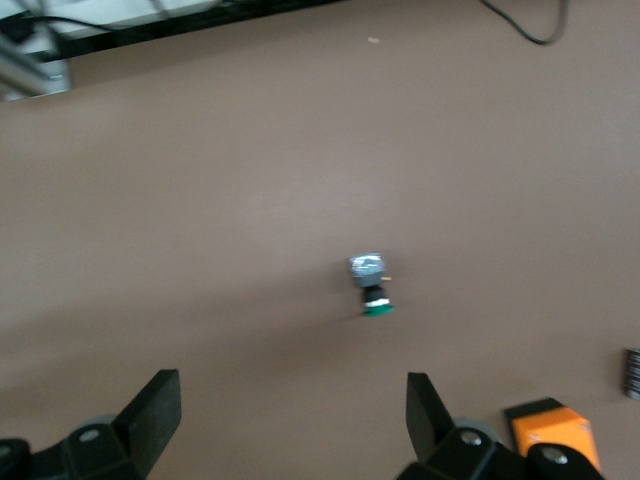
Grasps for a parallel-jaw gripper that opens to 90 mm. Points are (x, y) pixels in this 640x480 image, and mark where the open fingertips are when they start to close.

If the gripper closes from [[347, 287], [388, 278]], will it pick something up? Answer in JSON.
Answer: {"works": true}

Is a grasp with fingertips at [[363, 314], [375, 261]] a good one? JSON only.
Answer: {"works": false, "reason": "finger_hits_object"}

